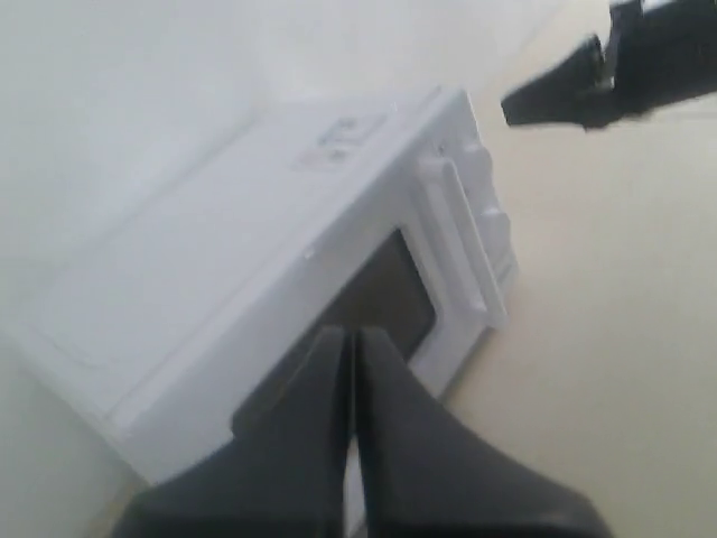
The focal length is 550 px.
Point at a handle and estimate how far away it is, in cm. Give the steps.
Location: (439, 174)
Endpoints: (447, 248), (479, 237)
Apparent size = √((479 − 447)² + (248 − 237)²) = 34 px
Real size ≈ 3.1 cm
Distance = focal length × real size ÷ apparent size = 550 × 3.1 ÷ 34 = 50.1 cm
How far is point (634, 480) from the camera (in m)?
0.442
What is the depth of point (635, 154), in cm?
78.1
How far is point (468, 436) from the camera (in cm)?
7.2
